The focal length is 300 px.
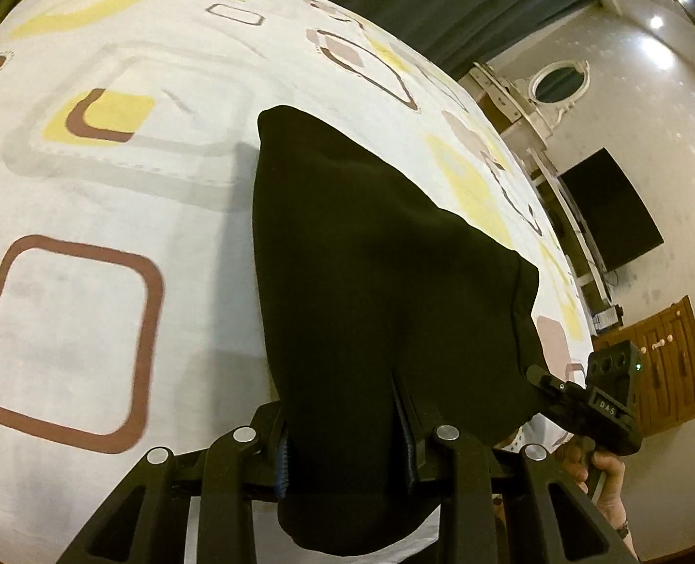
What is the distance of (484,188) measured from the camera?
0.493 m

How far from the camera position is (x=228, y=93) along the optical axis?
20.8 centimetres

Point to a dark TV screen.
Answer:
(609,206)

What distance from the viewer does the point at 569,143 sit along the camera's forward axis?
176.7cm

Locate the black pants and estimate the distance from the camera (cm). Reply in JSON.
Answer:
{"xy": [368, 280], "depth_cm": 13.6}

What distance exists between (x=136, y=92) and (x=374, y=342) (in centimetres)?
25.3

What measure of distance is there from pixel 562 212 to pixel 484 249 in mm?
1985

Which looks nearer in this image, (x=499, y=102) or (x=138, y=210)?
(x=138, y=210)

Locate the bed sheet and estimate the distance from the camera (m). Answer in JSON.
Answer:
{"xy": [100, 197], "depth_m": 0.114}

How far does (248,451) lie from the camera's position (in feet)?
0.229

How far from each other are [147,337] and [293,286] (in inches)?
2.77

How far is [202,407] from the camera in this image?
109 mm

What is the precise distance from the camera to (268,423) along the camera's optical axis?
8.7cm

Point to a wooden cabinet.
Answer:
(668, 361)

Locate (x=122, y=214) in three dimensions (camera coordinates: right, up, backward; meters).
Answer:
(-0.117, 0.038, -0.120)

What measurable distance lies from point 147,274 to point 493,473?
0.518ft

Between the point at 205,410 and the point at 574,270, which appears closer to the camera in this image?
the point at 205,410

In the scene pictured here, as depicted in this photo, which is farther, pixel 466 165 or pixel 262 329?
pixel 466 165

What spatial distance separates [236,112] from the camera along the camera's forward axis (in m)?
0.202

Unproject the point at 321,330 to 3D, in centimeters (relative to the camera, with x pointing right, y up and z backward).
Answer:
(-1.0, -1.8, -10.9)

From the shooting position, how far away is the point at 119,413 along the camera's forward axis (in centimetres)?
8.5
